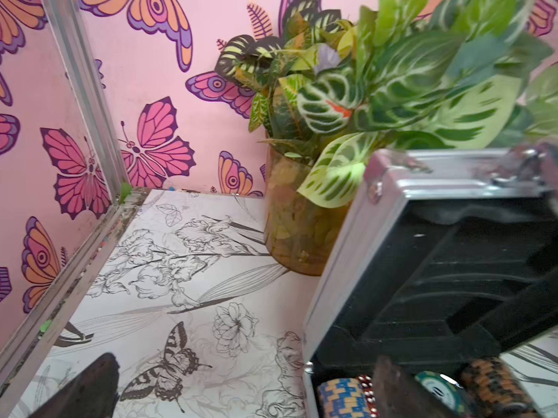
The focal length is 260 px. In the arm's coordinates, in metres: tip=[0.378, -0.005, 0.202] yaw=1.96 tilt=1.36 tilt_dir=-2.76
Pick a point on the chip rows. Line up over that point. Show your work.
Chip rows: pixel (347, 410)
Spot straight below the gripper: below the image
Offset right in the image ~ 0.088 m
Offset up in the image ~ 0.030 m
Image right, in the arm's axes = (cos(yaw), sin(yaw)) = (cos(1.96), sin(1.96)) = (-0.379, 0.925)
Image up, in the arm's axes = (-sin(yaw), cos(yaw)) = (-0.925, -0.379)
Move = offset right * image right + offset up * image up = 0.088 * (-0.379, 0.925) + 0.030 * (-0.925, -0.379) = (-0.061, 0.070) m
New position = tip + move = (0.378, -0.005) + (-0.061, 0.070) = (0.317, 0.065) m
Distance to move = sqrt((-0.061)**2 + 0.070**2) = 0.093 m
Lined up to begin with (within 0.02 m)? 0.093 >= 0.02, so no
